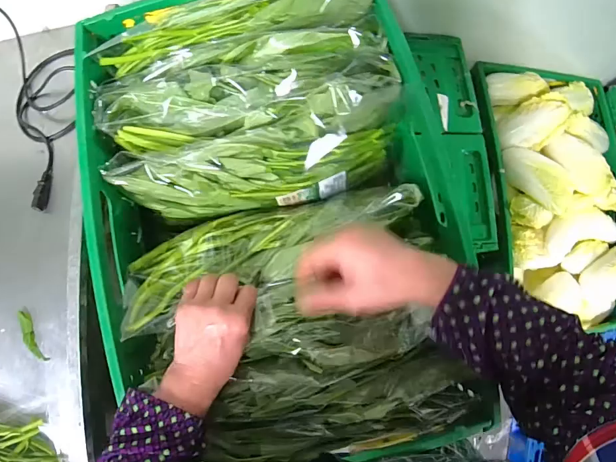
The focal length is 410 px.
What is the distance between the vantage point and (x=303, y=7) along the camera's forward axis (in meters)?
0.45

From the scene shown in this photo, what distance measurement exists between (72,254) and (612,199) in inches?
43.87

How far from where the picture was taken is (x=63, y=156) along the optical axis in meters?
0.53

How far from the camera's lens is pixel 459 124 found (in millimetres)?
666

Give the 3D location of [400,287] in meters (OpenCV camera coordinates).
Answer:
(0.079, 0.049, 0.341)

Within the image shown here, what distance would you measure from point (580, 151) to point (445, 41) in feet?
1.32

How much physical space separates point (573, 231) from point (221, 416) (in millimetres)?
792

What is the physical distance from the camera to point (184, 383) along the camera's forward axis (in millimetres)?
352

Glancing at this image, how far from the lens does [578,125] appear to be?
78.6 cm

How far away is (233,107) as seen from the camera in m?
0.45

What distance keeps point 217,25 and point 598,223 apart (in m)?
0.90

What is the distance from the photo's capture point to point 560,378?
28.9 cm

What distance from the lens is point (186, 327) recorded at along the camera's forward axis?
370 millimetres

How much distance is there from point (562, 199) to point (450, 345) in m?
0.58

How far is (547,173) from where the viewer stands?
2.356 feet

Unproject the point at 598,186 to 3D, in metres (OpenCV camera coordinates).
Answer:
(0.653, -0.085, 0.731)

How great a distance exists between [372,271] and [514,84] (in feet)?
2.35

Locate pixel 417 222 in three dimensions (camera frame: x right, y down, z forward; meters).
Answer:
(0.145, -0.010, 0.526)
